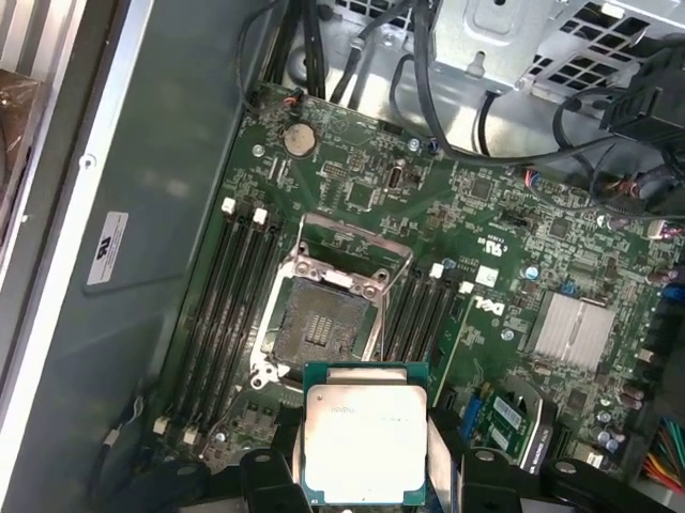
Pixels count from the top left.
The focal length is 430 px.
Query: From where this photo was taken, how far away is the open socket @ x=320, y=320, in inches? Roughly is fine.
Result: I'd estimate 11 inches.
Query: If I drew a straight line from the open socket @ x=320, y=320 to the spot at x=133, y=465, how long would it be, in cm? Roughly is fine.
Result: approx 16 centimeters
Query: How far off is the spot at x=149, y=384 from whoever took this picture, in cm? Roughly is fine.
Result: I'd say 28 centimeters.
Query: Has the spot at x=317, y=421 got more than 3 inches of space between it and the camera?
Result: yes
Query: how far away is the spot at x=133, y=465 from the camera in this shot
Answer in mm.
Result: It's 285 millimeters away.
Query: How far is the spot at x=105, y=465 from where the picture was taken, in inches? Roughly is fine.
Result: 9 inches.
